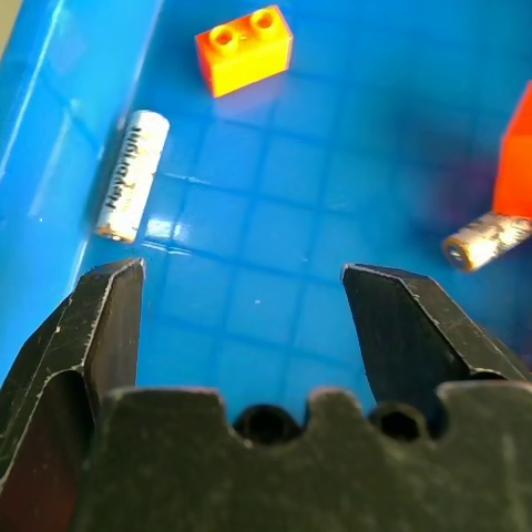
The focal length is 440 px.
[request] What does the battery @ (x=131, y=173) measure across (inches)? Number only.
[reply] 0.5
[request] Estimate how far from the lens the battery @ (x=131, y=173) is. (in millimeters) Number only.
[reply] 152
